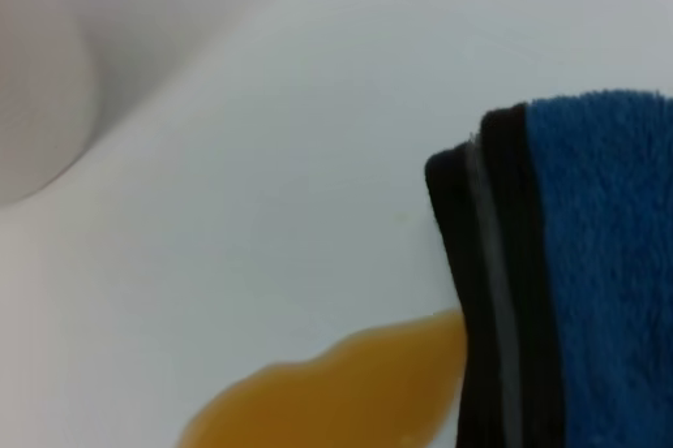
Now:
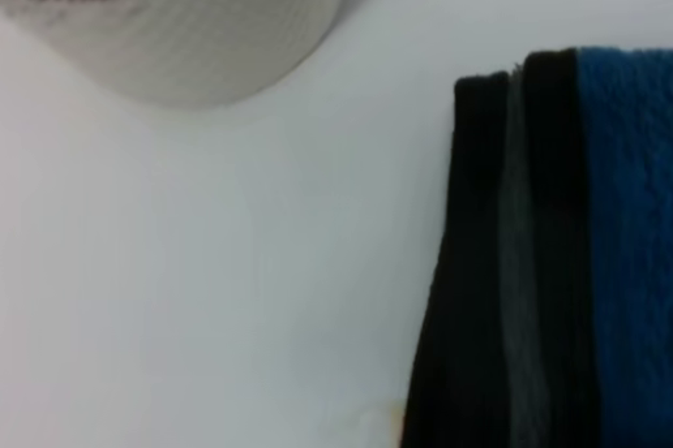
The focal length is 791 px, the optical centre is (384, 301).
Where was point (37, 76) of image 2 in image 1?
out of view
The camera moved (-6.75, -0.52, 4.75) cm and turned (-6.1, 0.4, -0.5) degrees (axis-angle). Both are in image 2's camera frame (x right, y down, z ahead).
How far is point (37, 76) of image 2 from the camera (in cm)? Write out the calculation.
Same point in image 1: out of view, so can't triangulate
Estimated depth ≈ 14.5 cm
